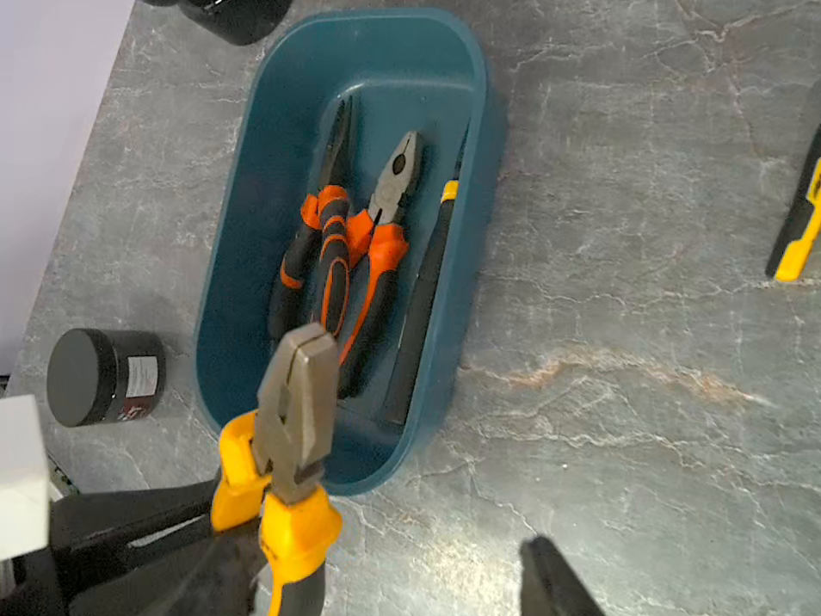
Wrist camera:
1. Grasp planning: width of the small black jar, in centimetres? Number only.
8.6
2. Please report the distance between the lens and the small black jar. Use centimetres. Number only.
42.5
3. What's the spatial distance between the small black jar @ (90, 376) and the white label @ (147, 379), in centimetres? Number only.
4.3
